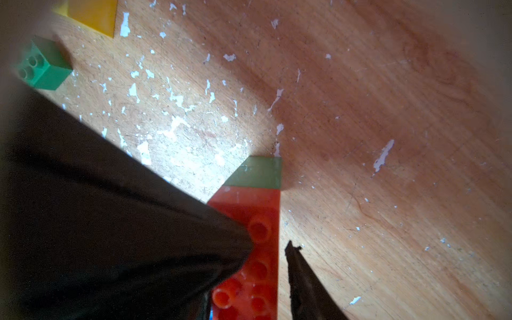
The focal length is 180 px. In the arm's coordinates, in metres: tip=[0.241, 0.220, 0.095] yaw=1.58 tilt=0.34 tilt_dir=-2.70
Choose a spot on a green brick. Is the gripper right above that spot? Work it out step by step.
Green brick: at (43, 69)
Where the gripper would land: (252, 259)
Gap right in the image: about -0.199 m
Gap up in the image: about 0.110 m
Image right, in the arm's axes = (cos(yaw), sin(yaw)) = (cos(1.58), sin(1.58)) = (-0.009, 1.000)
Image up, in the arm's axes = (-sin(yaw), cos(yaw)) = (-1.000, -0.009)
Move = gap right * image right + gap up * image up = -0.199 * (-0.009, 1.000) + 0.110 * (-1.000, -0.009) = (-0.108, -0.200) m
New position = tip + move = (0.241, 0.220) + (-0.108, -0.200) = (0.133, 0.020) m
Distance to move = sqrt((-0.108)^2 + (-0.200)^2) = 0.227 m
Lined up (within 0.02 m)? 0.227 >= 0.02, so no
